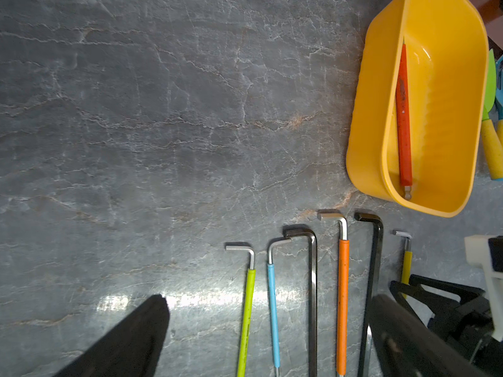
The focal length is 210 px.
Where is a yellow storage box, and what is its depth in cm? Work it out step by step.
Pixel: (441, 30)
Edges: (356, 94), (481, 112)
Apparent span = √((481 − 356)² + (112 − 94)²) = 126 px
Real span ≈ 16.2 cm
Distance from the camera = focal length × real span / apparent span = 210 × 16.2 / 126 = 27.0 cm
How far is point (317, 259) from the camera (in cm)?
25.3
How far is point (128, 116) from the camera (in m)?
0.178
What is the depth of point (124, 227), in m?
0.179
